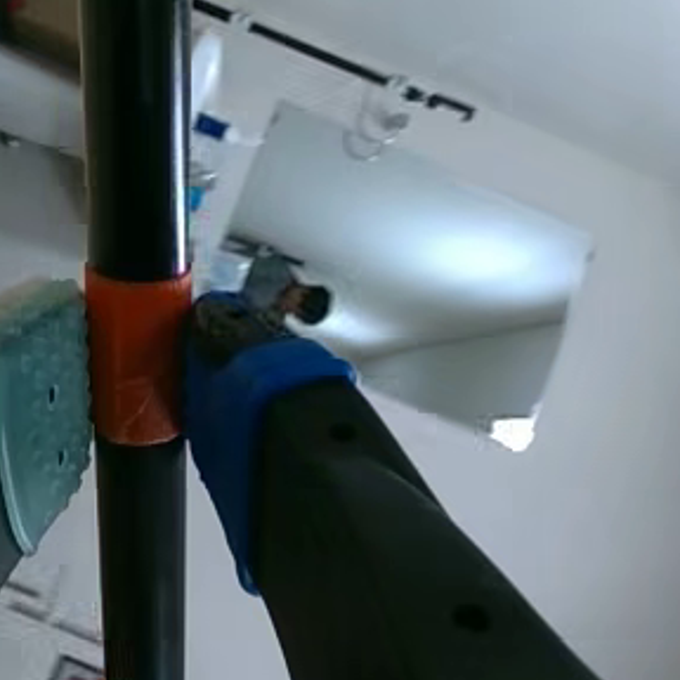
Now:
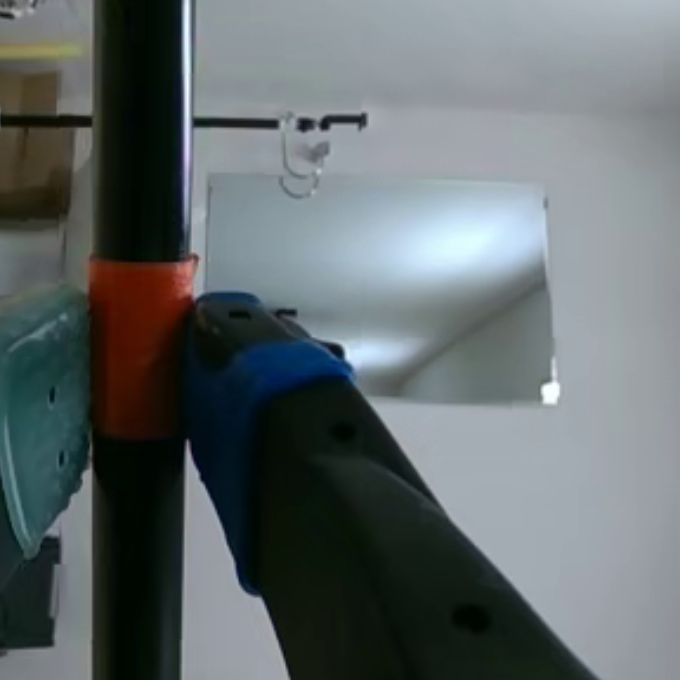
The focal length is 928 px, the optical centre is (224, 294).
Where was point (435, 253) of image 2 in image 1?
[456, 260]
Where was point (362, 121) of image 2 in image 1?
[469, 113]
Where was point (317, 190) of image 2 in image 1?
[377, 157]
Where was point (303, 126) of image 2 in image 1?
[410, 94]
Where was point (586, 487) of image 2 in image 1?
[518, 536]
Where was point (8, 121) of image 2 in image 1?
out of view
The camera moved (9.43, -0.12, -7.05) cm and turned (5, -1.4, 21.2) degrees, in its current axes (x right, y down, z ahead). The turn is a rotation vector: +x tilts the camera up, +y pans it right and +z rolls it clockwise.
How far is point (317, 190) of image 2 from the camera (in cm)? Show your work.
Same point in image 1: (377, 157)
Lens distortion: small
With the camera's turn undone = (377, 157) rotated by (-5, 1.4, -21.2) degrees = (353, 187)
Disparity in x = 353 - 317 = 36 px
Pixels from centre = 353 - 224 = 129 px
Depth = (focal length · move right - pixels from centre · move ahead) / disparity = (928 · 9.43 - 129 · (-7.05)) / 36 = (8751.04 - (-909.45)) / 36 = 9660.49 / 36 = 268.3 cm
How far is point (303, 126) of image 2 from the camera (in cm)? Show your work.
Same point in image 1: (410, 94)
Lens distortion: small
With the camera's turn undone = (410, 94) rotated by (-5, 1.4, -21.2) degrees = (360, 118)
Disparity in x = 360 - 303 = 57 px
Pixels from centre = 360 - 224 = 136 px
Depth = (focal length · move right - pixels from centre · move ahead) / disparity = (928 · 9.43 - 136 · (-7.05)) / 57 = (8751.04 - (-958.8)) / 57 = 9709.84 / 57 = 170.3 cm
